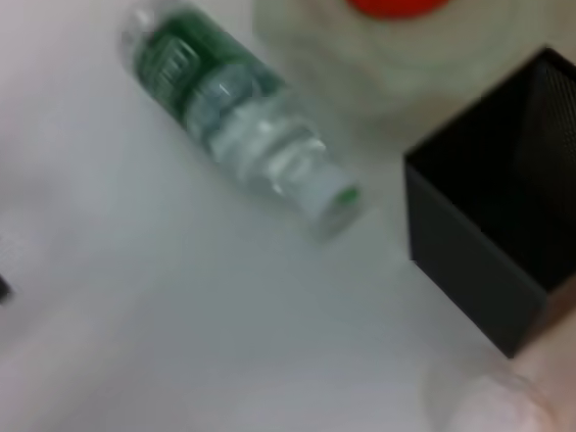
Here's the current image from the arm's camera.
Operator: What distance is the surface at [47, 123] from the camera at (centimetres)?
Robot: approx. 42 cm
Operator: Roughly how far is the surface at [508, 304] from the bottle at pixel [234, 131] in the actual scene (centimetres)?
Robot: approx. 16 cm
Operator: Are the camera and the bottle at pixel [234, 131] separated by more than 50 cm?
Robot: no
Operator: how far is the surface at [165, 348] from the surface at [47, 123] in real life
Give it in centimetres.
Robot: approx. 19 cm
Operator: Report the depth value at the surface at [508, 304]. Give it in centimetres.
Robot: approx. 24 cm
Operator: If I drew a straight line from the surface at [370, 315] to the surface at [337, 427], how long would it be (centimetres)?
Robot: approx. 6 cm
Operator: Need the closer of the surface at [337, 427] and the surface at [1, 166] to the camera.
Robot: the surface at [337, 427]
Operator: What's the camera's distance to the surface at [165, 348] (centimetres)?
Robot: approx. 33 cm
